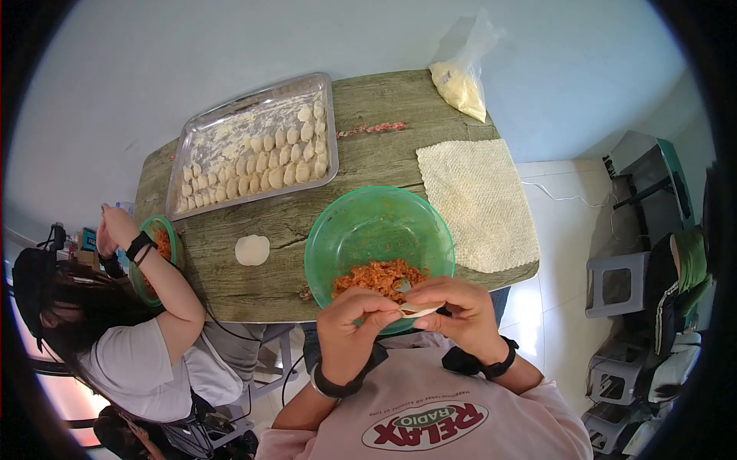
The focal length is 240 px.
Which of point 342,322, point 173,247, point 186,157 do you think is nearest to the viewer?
point 342,322

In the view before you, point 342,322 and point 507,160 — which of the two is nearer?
point 342,322

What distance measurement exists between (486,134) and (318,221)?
43.1 centimetres

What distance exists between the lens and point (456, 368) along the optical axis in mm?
263

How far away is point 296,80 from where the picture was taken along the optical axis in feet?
1.718

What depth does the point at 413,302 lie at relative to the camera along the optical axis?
23.3 cm

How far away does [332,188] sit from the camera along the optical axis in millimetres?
482

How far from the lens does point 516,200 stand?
16.87 inches

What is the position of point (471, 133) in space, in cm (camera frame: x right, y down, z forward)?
(25.3, -20.5, 48.4)

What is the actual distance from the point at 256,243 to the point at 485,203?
48.5cm

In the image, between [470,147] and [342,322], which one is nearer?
[342,322]

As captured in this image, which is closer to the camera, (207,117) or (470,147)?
(470,147)

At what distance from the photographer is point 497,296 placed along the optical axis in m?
0.527

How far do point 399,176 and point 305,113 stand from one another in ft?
0.919

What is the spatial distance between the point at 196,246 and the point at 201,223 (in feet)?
0.200

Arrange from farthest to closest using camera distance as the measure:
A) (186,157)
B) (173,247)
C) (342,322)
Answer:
(186,157), (173,247), (342,322)

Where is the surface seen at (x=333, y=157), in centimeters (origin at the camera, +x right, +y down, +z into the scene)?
(-5.8, -12.4, 44.5)

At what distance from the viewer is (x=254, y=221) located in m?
0.486

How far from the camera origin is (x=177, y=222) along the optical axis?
51.1cm

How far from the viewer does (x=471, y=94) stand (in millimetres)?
472

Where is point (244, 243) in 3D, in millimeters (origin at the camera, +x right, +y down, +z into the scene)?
(-262, 50, 469)

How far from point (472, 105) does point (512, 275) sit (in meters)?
0.402

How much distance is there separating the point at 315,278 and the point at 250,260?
0.609 feet
